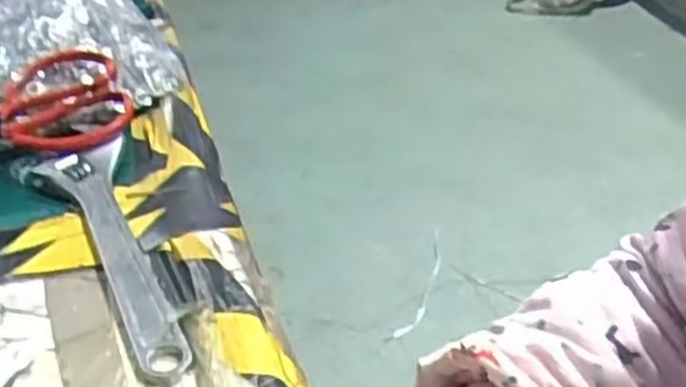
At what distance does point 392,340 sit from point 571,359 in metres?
1.253

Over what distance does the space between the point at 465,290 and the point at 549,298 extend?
4.306 feet

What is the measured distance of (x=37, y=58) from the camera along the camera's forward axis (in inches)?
29.18

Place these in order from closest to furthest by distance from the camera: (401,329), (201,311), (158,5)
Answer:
(201,311) → (158,5) → (401,329)

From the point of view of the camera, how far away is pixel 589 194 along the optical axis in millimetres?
1867

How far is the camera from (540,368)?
303 millimetres

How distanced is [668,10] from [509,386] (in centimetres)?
245.1

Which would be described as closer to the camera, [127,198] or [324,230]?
[127,198]

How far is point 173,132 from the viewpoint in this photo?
2.258 feet

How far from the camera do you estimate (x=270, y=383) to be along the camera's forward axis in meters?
0.462

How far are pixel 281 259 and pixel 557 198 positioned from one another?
0.636 meters

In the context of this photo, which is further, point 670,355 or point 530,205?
point 530,205

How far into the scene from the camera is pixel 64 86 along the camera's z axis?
2.366 feet

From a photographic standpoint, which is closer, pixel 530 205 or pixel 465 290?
pixel 465 290

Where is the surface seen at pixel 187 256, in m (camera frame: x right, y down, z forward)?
(-0.103, 0.042, 0.567)

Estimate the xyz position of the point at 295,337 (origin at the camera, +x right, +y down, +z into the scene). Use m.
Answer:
(-0.085, 0.256, 1.533)

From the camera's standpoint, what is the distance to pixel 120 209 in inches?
24.60

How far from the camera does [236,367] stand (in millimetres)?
472

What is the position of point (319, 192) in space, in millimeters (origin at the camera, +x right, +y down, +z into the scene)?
(-51, -1, 1820)

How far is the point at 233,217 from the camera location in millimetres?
633

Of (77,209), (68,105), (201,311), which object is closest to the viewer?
(201,311)

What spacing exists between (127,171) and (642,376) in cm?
44.5

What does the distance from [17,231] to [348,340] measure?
3.241 feet
